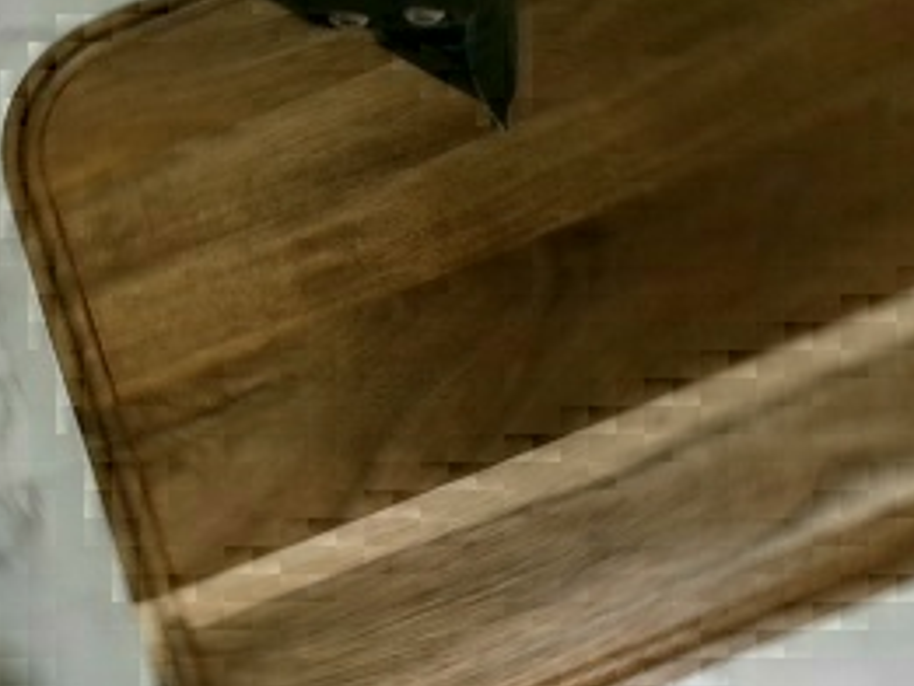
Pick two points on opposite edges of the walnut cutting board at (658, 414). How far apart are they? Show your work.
Physical span ≈ 25.0 cm
Edges: (525, 14), (736, 645)
Apparent span = √((736 - 525)² + (645 - 14)²) = 665 px
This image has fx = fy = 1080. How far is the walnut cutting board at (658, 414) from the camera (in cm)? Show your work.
Distance from the camera = focal length × physical span / apparent span = 1080 × 25.0 / 665 = 40.6 cm
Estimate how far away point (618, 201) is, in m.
0.41
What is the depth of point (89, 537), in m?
0.39
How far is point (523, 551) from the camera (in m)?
0.38
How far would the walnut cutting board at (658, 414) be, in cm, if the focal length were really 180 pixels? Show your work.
Distance from the camera = focal length × physical span / apparent span = 180 × 25.0 / 665 = 6.8 cm
